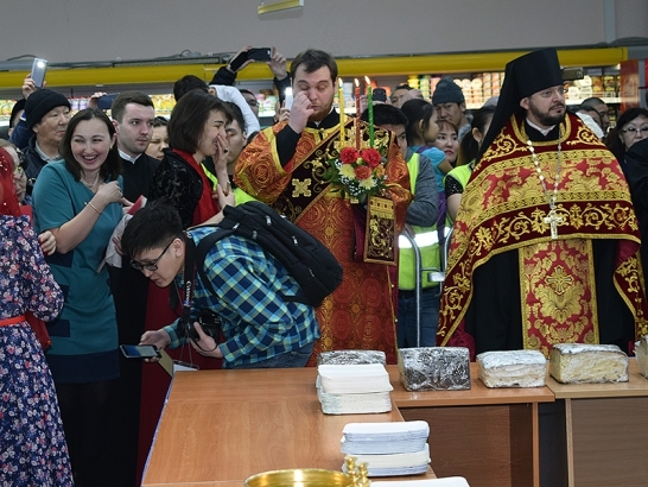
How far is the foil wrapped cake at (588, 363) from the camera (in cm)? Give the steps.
Opposite edges: (549, 363), (628, 363)
Physical size: about 25.2 cm
Size in pixels = 628 - 549 = 79 px
Focal length: about 1040 px
Distance = focal length * physical size / size in pixels = 1040 * 25.2 / 79 = 331.7 cm
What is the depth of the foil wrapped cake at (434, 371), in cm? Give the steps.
Opposite edges: (398, 369), (469, 367)
Physical size: about 22.6 cm
Size in pixels = sqrt((469 - 398)^2 + (369 - 367)^2) = 71 px
Distance = focal length * physical size / size in pixels = 1040 * 22.6 / 71 = 331.0 cm
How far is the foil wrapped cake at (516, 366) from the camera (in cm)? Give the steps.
Opposite edges: (479, 368), (547, 368)
Physical size: about 21.5 cm
Size in pixels = 547 - 479 = 68 px
Distance = focal length * physical size / size in pixels = 1040 * 21.5 / 68 = 328.8 cm
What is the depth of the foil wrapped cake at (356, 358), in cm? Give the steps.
Opposite edges: (317, 357), (386, 357)
Physical size: about 22.9 cm
Size in pixels = 386 - 317 = 69 px
Distance = focal length * physical size / size in pixels = 1040 * 22.9 / 69 = 345.2 cm
